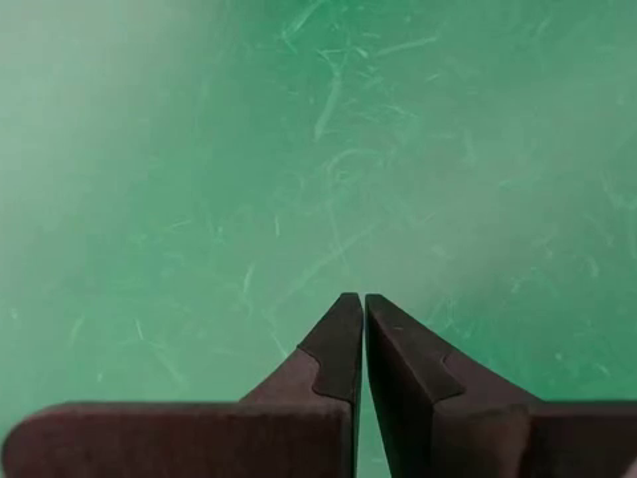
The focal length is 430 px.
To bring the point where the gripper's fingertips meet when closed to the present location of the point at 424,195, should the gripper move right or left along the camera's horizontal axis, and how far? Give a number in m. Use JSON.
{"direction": "right", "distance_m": 0.038}

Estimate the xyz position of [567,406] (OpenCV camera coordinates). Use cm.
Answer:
(2.1, 1.4, 3.5)

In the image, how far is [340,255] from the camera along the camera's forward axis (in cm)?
20.7

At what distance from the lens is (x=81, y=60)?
0.275 m

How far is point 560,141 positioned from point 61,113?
0.285 meters

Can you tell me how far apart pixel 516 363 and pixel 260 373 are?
115mm

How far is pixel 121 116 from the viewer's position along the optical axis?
258 millimetres

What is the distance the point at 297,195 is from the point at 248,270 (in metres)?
0.045

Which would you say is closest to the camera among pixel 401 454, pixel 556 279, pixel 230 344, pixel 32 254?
pixel 401 454

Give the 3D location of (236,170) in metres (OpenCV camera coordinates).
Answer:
(-0.044, -0.036, 0.230)

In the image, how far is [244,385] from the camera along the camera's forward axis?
20.8 cm

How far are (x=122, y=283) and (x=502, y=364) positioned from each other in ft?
0.643

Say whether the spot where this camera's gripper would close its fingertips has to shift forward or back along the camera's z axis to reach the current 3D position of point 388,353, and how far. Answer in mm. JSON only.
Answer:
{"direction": "back", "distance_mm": 29}

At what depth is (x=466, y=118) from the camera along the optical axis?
202 millimetres

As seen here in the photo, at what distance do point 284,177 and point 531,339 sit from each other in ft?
0.450

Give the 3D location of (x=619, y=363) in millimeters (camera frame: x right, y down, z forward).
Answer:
(120, 49, 168)

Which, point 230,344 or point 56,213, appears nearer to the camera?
point 230,344

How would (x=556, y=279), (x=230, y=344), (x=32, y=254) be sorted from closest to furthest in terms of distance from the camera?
(x=556, y=279) < (x=230, y=344) < (x=32, y=254)

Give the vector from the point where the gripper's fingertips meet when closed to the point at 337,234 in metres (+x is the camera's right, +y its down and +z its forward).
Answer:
(-0.002, -0.022, 0.100)

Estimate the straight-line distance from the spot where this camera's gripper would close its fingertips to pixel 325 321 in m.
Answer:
0.024

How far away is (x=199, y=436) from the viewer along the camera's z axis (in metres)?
0.035

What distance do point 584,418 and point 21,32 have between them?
1.245ft

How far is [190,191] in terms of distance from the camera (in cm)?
23.6

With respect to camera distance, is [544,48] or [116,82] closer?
[544,48]

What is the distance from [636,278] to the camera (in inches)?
6.76

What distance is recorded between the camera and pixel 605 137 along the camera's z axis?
0.185 meters

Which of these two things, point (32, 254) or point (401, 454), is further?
point (32, 254)
